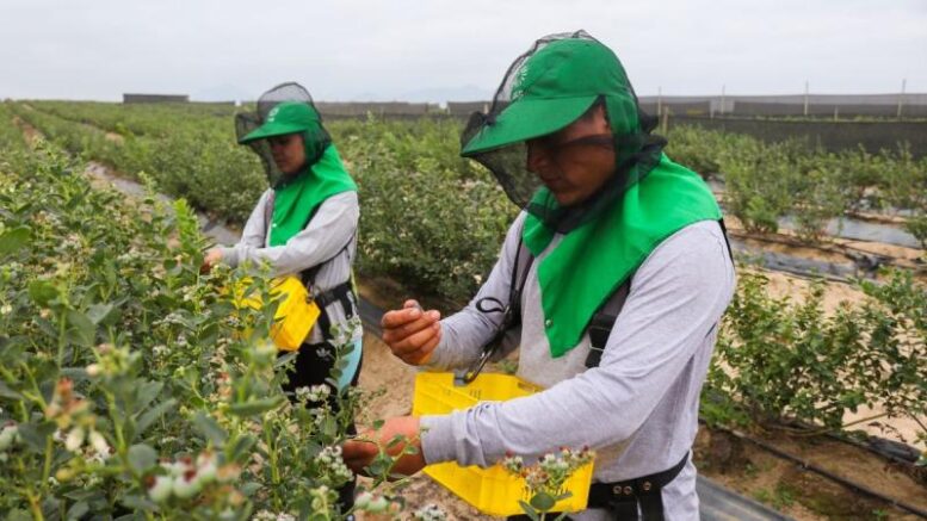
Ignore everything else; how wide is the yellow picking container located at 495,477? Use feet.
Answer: 1.1
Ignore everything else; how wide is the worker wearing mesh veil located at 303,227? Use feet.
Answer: 1.6
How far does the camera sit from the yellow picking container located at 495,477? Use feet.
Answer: 5.5
